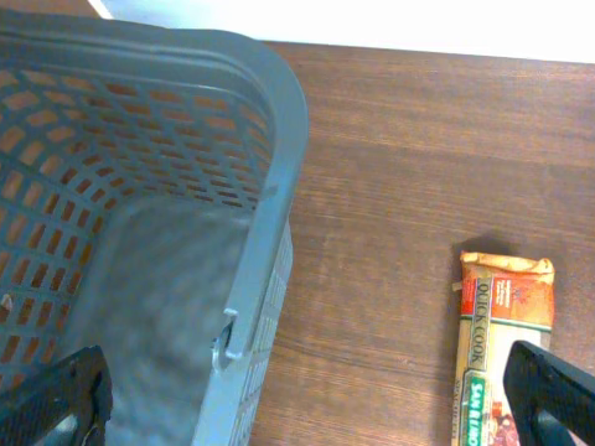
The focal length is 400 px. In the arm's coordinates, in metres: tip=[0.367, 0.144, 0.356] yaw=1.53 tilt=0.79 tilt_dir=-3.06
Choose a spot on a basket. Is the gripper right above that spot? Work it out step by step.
Basket: at (112, 131)
Where the gripper would land: (349, 362)
Gap right in the picture ≈ -0.199 m
Gap up in the picture ≈ 0.193 m
Picture right, in the arm's axes = (cos(yaw), sin(yaw)) = (cos(1.53), sin(1.53)) = (0.041, 0.999)
Picture up, in the arm's axes = (-sin(yaw), cos(yaw)) = (-0.999, 0.041)
Move = gap right × picture right + gap up × picture up = -0.199 × (0.041, 0.999) + 0.193 × (-0.999, 0.041) = (-0.201, -0.191) m
Goal = tip + move = (0.367, 0.144) + (-0.201, -0.191) = (0.166, -0.047) m
Distance to move = √((-0.201)² + (-0.191)²) = 0.277 m
Lined up (within 0.02 m)? 0.277 ≥ 0.02, so no
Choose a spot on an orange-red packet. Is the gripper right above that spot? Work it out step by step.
Orange-red packet: at (508, 283)
Where the gripper would land: (349, 362)
Gap right in the picture ≈ 0.166 m
Gap up in the picture ≈ 0.078 m
Picture right, in the arm's axes = (cos(yaw), sin(yaw)) = (cos(1.53), sin(1.53)) = (0.041, 0.999)
Picture up, in the arm's axes = (-sin(yaw), cos(yaw)) = (-0.999, 0.041)
Move = gap right × picture right + gap up × picture up = 0.166 × (0.041, 0.999) + 0.078 × (-0.999, 0.041) = (-0.071, 0.169) m
Goal = tip + move = (0.367, 0.144) + (-0.071, 0.169) = (0.296, 0.313) m
Distance to move = √((-0.071)² + 0.169²) = 0.183 m
Lined up (within 0.02 m)? 0.183 ≥ 0.02, so no
